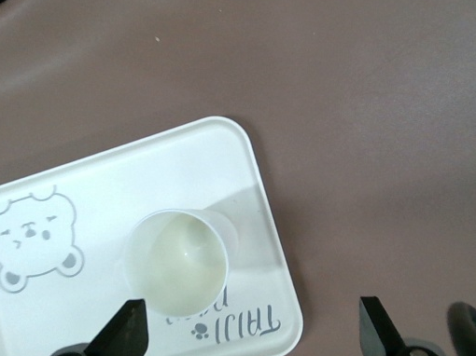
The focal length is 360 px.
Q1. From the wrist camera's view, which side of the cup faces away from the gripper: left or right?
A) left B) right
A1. A) left

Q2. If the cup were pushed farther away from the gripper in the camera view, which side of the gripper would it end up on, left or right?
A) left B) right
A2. A) left

